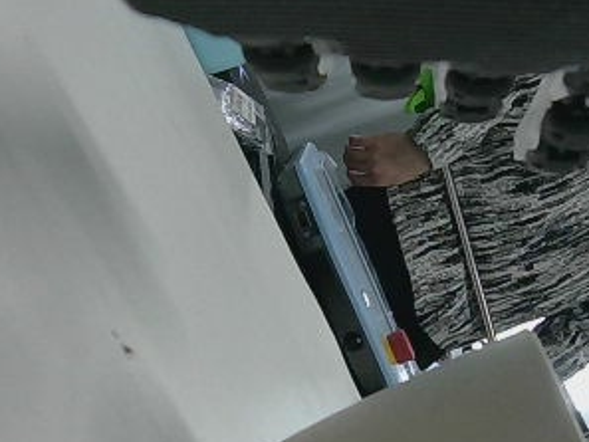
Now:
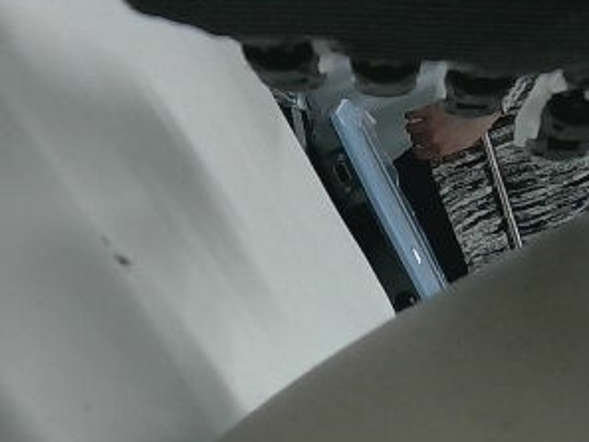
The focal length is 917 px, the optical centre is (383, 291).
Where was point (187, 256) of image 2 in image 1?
[172, 336]
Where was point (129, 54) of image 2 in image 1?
[132, 155]
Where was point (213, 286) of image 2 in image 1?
[191, 359]
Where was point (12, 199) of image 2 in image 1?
[53, 313]
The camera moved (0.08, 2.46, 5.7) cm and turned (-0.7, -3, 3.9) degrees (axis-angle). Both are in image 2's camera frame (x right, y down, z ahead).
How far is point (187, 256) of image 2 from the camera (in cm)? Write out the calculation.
Match in image 1: (172, 336)
Lens distortion: small
Without the rotation = (172, 336) rotated by (0.7, 3, -3.9) degrees = (225, 337)
Shift in y = 337 - 256 = 81 px
Pixels from centre = 337 - 291 = 46 px
Depth = (focal length * move down - pixels from centre * move ahead) / shift = (917 * 2.46 - 46 * 5.7) / 81 = (2255.82 - 262.2) / 81 = 1993.62 / 81 = 24.6 cm
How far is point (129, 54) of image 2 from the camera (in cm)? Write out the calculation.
Match in image 1: (132, 155)
Lens distortion: small
Without the rotation = (132, 155) rotated by (0.7, 3, -3.9) degrees = (174, 161)
Shift in y = 161 - 54 = 107 px
Pixels from centre = 161 - 291 = -130 px
Depth = (focal length * move down - pixels from centre * move ahead) / shift = (917 * 2.46 - (-130) * 5.7) / 107 = (2255.82 - (-741)) / 107 = 2996.82 / 107 = 28.0 cm
